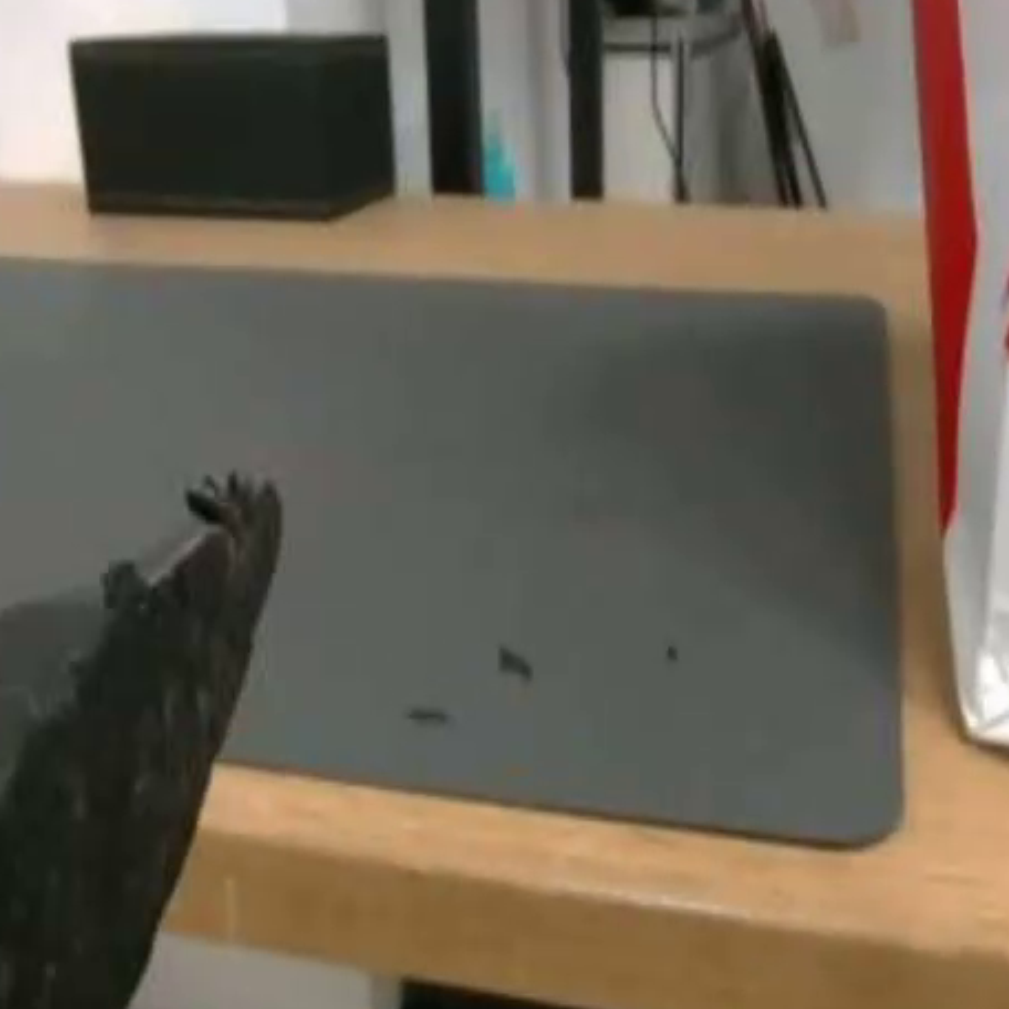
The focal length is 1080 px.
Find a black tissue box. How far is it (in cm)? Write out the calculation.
Position in the image: (200, 125)
Endpoints: (78, 127), (390, 127)
Size in pixels = 390 - 78 = 312 px
Physical size ≈ 22.7 cm
Distance from the camera = focal length · physical size / size in pixels = 1080 · 22.7 / 312 = 78.6 cm
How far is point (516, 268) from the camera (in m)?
0.677
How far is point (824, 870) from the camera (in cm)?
23.9
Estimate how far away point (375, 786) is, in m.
0.261
